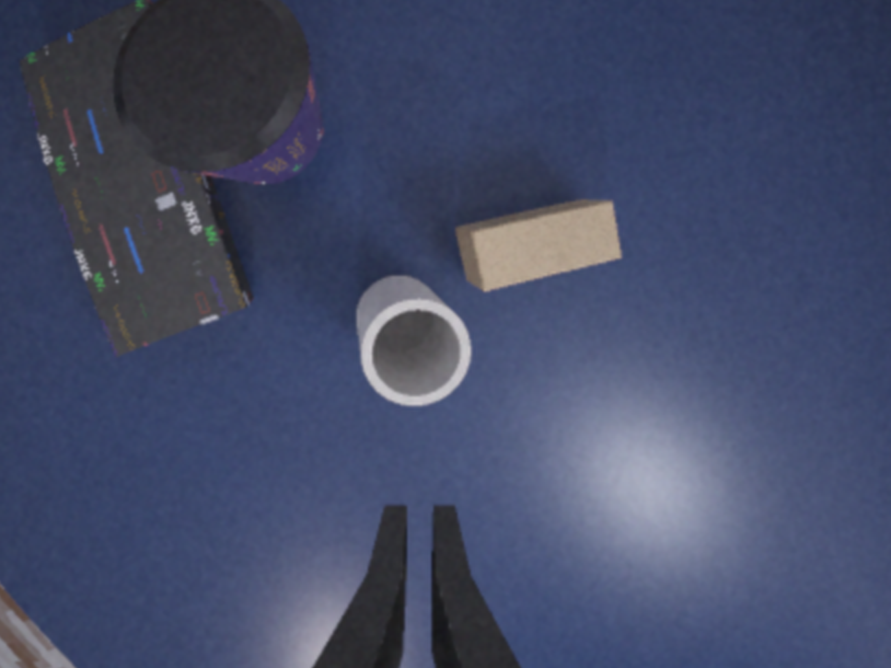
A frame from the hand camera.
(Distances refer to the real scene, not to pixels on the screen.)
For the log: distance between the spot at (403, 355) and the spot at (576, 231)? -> Approx. 4.0 inches
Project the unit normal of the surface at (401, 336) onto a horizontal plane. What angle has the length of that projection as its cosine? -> Approx. 89°
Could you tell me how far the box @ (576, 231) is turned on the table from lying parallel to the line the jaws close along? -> Approx. 14°
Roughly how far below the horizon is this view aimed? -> Approx. 73°
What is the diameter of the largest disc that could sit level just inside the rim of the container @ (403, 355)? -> Approx. 1.4 inches
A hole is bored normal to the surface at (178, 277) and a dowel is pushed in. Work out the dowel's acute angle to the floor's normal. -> Approx. 0°
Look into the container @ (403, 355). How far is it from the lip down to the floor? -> Approx. 2.6 inches
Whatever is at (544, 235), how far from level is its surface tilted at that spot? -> Approx. 0°
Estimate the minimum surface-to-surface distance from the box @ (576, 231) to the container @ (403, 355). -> Approx. 0.7 inches
